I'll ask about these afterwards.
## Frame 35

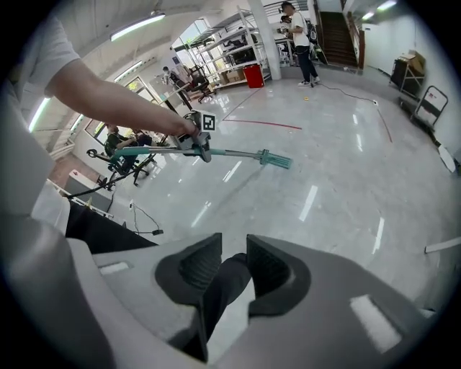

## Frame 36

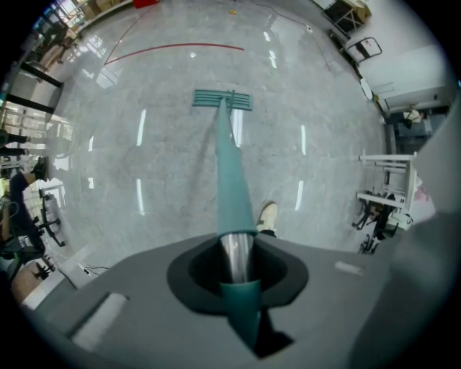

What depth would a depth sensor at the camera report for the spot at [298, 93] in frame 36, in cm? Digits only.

57.0

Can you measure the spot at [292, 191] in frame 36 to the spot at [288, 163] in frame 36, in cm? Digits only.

19.4

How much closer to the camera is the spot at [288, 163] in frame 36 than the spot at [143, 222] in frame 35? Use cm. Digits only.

47.3

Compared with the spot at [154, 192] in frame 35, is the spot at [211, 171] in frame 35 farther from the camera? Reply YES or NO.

NO

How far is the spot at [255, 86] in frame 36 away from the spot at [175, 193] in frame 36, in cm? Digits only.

76.4

